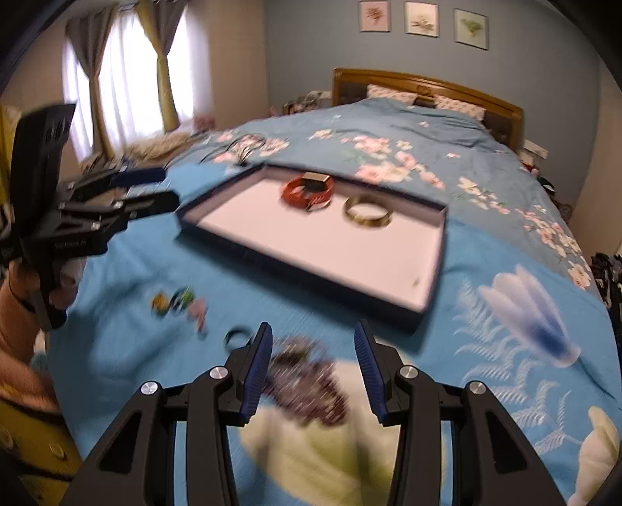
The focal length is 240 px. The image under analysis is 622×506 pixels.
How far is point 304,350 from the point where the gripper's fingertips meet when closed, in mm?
44

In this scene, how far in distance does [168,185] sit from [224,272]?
32.9 centimetres

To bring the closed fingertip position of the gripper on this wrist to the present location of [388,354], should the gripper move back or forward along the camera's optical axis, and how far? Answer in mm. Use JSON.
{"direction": "back", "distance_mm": 40}

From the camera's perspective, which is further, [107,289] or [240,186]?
[240,186]

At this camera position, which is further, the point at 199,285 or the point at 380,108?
the point at 380,108

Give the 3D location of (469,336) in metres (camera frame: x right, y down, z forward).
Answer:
(0.134, 0.057, 0.167)

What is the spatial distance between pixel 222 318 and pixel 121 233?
269 millimetres

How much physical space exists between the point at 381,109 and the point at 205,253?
185.3cm

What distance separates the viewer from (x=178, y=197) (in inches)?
6.04

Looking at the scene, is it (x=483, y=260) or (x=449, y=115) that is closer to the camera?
(x=483, y=260)

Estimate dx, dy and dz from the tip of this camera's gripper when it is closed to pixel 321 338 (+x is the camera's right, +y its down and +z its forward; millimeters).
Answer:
(6, 15, 47)

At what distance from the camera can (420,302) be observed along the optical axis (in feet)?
0.643

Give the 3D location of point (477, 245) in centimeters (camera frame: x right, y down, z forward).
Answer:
(20.9, -3.1, 24.8)

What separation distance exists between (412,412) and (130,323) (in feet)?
0.785

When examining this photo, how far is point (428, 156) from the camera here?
769 mm

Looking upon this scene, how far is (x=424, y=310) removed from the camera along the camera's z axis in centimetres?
15.2

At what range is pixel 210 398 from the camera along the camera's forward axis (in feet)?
0.205

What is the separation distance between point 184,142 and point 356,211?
2329 millimetres

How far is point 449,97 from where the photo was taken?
4.472 feet

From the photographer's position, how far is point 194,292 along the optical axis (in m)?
0.209

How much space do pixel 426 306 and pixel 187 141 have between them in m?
2.510

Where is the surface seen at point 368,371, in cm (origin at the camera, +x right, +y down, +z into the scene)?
(2.4, 4.3, 9.2)

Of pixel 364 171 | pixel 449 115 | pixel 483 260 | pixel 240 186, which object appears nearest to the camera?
pixel 483 260

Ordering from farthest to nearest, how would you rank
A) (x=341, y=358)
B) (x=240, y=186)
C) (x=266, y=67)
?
(x=266, y=67) > (x=240, y=186) > (x=341, y=358)

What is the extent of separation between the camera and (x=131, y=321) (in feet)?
0.589

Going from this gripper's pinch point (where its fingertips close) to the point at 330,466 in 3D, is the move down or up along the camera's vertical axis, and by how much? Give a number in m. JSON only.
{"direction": "down", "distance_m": 0.081}

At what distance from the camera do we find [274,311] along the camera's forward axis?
0.637 ft
